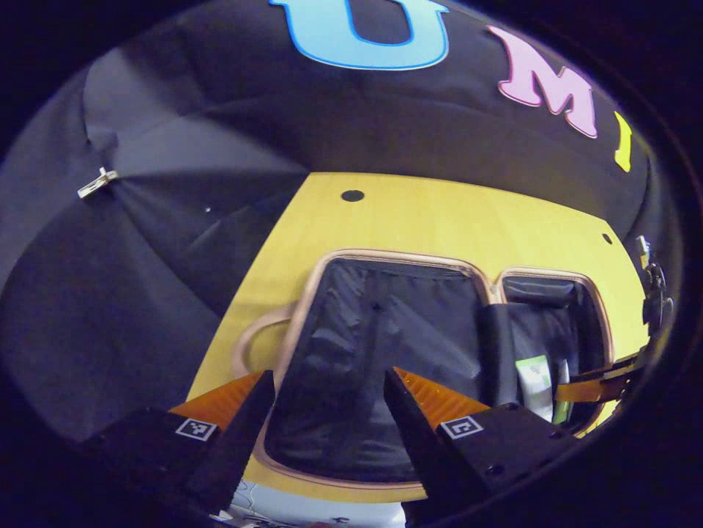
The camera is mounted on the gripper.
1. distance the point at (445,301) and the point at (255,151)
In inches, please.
21.5 inches.
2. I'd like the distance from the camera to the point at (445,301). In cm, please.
25.8 centimeters.
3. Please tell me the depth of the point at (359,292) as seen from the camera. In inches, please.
10.7 inches.
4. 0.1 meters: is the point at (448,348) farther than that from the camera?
Yes.
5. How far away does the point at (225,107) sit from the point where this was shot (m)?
0.360 meters.
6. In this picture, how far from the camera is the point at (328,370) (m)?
0.199 meters.
